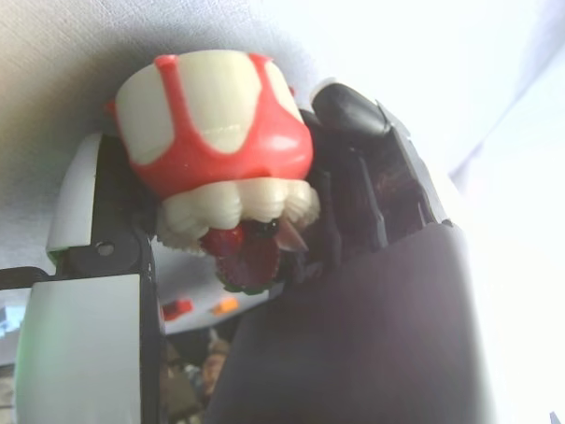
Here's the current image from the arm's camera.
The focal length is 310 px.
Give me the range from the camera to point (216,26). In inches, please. 3.9
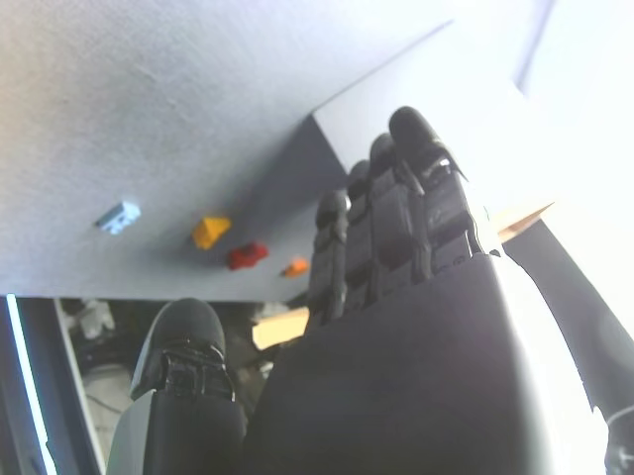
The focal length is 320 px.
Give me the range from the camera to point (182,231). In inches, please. 14.3
